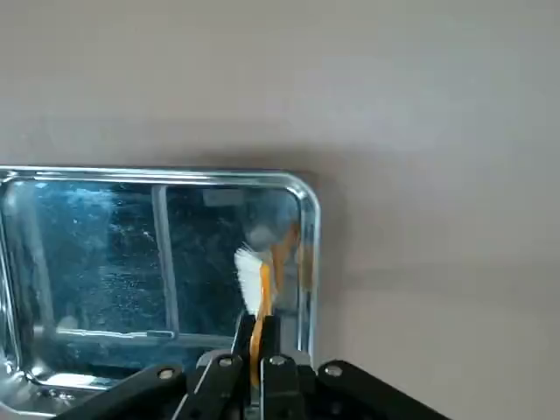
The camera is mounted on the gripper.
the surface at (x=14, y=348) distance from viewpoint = 11.2 inches
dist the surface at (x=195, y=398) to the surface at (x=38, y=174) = 9.6 inches
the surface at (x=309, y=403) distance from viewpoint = 3.6 inches
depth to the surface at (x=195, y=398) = 3.3 inches
